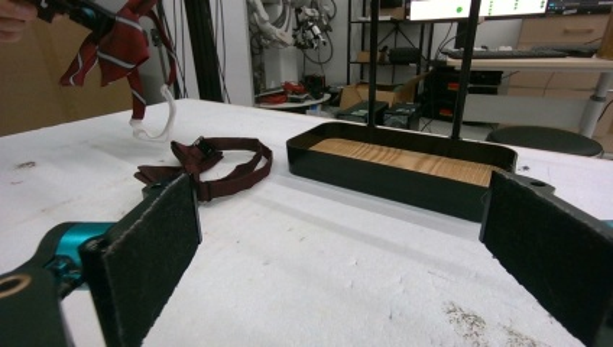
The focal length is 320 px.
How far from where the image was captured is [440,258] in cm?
19.8

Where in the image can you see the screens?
(512,6)

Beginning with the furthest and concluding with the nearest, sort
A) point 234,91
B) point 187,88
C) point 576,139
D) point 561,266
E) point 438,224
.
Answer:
point 234,91, point 187,88, point 576,139, point 438,224, point 561,266

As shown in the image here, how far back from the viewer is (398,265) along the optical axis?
7.60 inches

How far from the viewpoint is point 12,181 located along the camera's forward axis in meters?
0.323

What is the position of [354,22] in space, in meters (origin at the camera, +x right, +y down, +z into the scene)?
(0.470, -1.458, 3.033)

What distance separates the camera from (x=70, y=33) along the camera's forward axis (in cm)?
158.0

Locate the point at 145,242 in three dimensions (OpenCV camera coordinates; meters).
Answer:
(-0.035, 0.015, 0.068)

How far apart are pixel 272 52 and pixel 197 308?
10.132 feet

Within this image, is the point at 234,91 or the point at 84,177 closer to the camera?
the point at 84,177

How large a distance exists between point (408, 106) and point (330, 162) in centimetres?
169.6

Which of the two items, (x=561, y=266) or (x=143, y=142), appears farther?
(x=143, y=142)

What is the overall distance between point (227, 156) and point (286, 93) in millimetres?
2713

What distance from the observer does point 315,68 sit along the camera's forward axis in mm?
3481

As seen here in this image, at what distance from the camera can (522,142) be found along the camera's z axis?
100.1 cm

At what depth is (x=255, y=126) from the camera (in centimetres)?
48.1

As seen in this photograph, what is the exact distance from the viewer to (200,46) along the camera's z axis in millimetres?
1391

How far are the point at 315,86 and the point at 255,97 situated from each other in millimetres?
615
